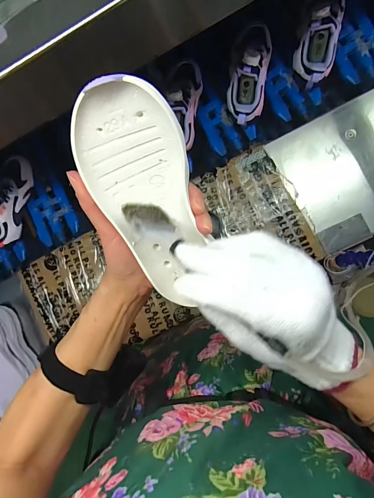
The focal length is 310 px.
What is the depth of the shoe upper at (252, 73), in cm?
57.5
